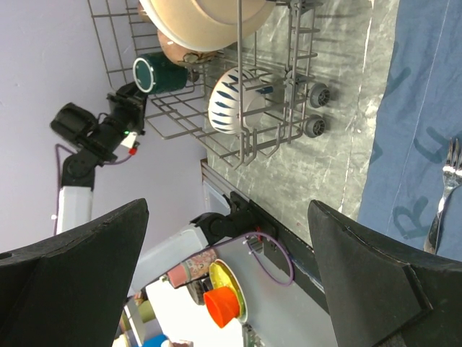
(1) Would a small pan to the right move the dark green mug closer to the edge of the picture?
Solution: Yes.
(2) Suppose a fan blew on the dark green mug from the side that faces away from the centre of the picture. Which way would it get pushed, right or left?
Solution: Right.
